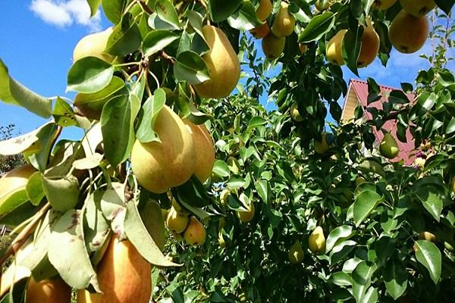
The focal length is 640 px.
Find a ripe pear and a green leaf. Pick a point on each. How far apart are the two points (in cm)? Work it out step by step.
Ripe pear: at (164, 154), depth ≈ 69.9 cm
Green leaf: at (71, 252), depth ≈ 64.2 cm
Gap in the image plane ≈ 13.1 cm
Depth gap = 69.9 - 64.2 = 5.7 cm
Distance = √(gap in the image plane² + depth gap²) = √(13.1² + 5.7²) = 14.3 cm
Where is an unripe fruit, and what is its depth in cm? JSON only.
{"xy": [219, 65], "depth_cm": 79.8}
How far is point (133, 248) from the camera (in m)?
0.676
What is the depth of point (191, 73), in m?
0.766
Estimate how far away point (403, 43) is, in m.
1.131
